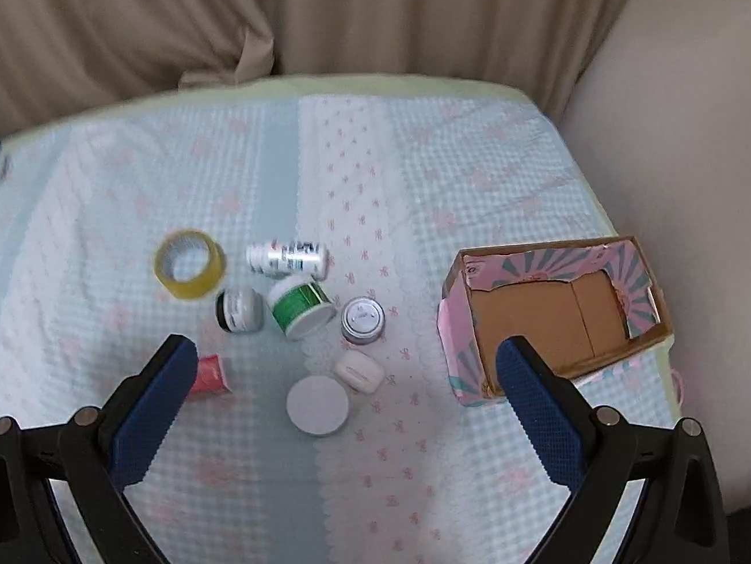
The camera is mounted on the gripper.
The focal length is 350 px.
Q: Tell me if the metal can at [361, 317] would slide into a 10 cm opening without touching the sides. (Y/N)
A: Y.
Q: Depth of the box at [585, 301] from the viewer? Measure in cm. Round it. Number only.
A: 45
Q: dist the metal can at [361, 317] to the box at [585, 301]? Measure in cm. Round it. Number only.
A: 36
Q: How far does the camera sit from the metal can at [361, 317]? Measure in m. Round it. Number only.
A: 0.42
